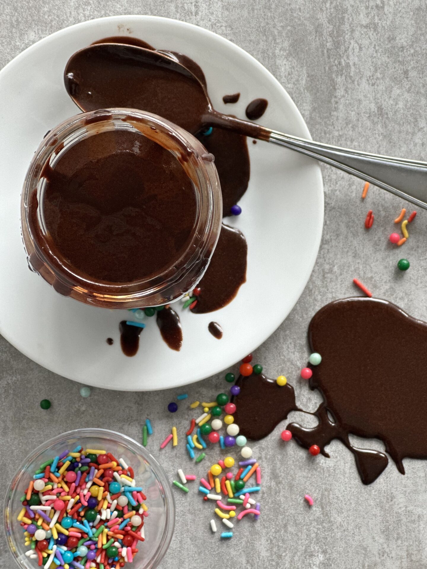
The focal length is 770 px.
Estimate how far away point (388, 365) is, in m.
0.351
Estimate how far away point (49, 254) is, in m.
0.287
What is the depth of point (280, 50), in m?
0.340
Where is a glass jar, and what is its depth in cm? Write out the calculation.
Location: (152, 283)
Edges: (21, 213), (221, 213)
Span in the image = 221 - 21 = 200 px
Physical span ≈ 7.5 cm
Distance = focal length * physical span / span in the image = 770 * 7.5 / 200 = 28.9 cm
